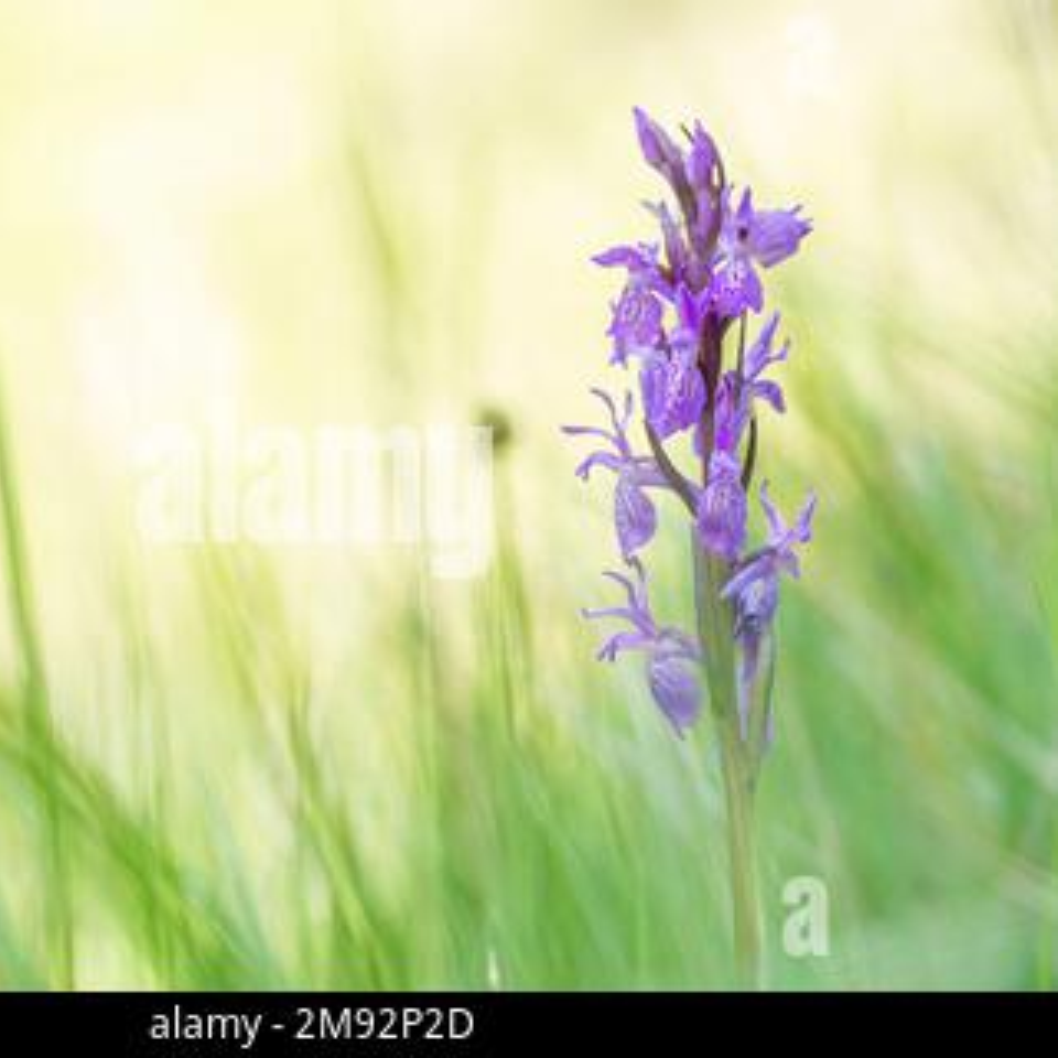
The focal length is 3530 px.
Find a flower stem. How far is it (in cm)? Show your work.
Location: (732, 762)
Edge pixels: (699, 540), (755, 986)
Apparent span = sqrt((755 - 699)^2 + (986 - 540)^2) = 450 px
True span ≈ 5.4 cm
Distance from the camera = focal length * true span / apparent span = 3530 * 5.4 / 450 = 42.4 cm
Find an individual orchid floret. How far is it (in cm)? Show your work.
Location: (656, 646)
Edge pixels: (610, 573), (695, 719)
Apparent span = sqrt((695 - 610)^2 + (719 - 573)^2) = 169 px
True span ≈ 2.1 cm
Distance from the camera = focal length * true span / apparent span = 3530 * 2.1 / 169 = 43.9 cm
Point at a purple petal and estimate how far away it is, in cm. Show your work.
Location: (722, 510)
Edge pixels: (722, 454), (722, 557)
Apparent span = 557 - 454 = 103 px
True span ≈ 1.2 cm
Distance from the camera = focal length * true span / apparent span = 3530 * 1.2 / 103 = 41.1 cm
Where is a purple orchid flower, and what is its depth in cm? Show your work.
Location: (712, 481)
Edge pixels: (686, 130), (745, 983)
Apparent span = sqrt((745 - 686)^2 + (983 - 130)^2) = 855 px
True span ≈ 10.3 cm
Distance from the camera = focal length * true span / apparent span = 3530 * 10.3 / 855 = 42.5 cm
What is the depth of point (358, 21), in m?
0.56
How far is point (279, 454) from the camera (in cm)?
53.3
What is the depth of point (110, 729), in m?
0.51
